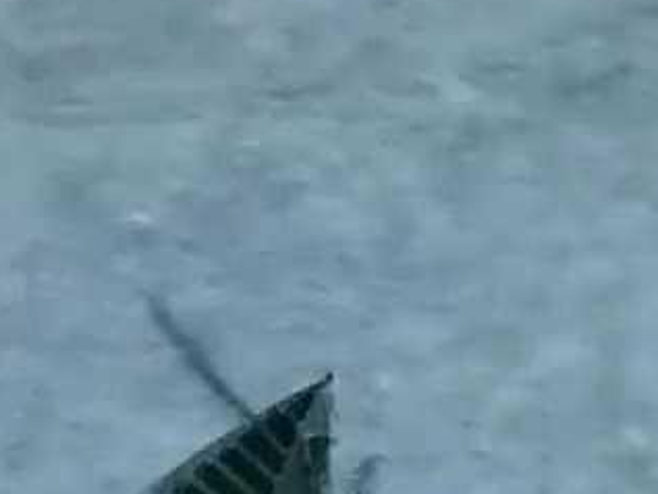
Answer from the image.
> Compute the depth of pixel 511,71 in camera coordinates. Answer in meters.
0.212m.
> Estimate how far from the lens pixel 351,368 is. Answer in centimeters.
21.4cm.
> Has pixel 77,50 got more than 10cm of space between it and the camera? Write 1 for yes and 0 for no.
1
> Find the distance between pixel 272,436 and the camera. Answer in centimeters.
11.8cm.
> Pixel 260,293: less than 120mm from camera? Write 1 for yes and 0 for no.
0
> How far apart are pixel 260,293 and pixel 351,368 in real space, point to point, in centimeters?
2.9cm.
